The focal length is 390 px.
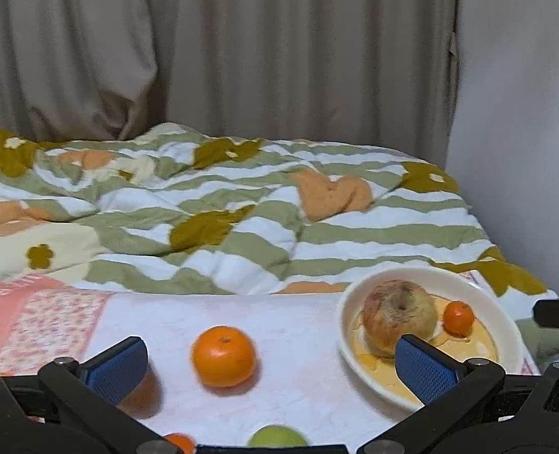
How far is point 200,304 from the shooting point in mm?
423

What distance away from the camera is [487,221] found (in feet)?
3.692

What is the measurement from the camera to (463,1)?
43.54 inches

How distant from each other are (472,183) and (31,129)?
1696 millimetres

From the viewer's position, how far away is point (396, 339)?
0.324 meters

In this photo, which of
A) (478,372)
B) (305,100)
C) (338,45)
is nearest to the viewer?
(478,372)

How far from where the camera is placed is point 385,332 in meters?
0.330

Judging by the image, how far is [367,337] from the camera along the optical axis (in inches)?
14.82

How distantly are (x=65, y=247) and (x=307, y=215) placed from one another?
0.570 metres

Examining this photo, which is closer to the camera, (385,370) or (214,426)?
(214,426)

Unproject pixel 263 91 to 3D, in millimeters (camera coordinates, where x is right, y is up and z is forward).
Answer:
(-59, 523, 1422)

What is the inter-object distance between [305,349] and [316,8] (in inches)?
49.63

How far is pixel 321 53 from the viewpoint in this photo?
1336 millimetres

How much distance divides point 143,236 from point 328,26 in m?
1.007

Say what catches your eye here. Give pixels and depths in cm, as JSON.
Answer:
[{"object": "plate", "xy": [485, 323], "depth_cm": 38.3}, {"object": "orange", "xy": [223, 356], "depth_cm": 31.4}]

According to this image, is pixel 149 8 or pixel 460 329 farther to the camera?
pixel 149 8

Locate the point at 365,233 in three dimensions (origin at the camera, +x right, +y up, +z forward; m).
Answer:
(0.203, -0.015, 0.900)

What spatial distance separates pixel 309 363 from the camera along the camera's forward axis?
0.354 metres
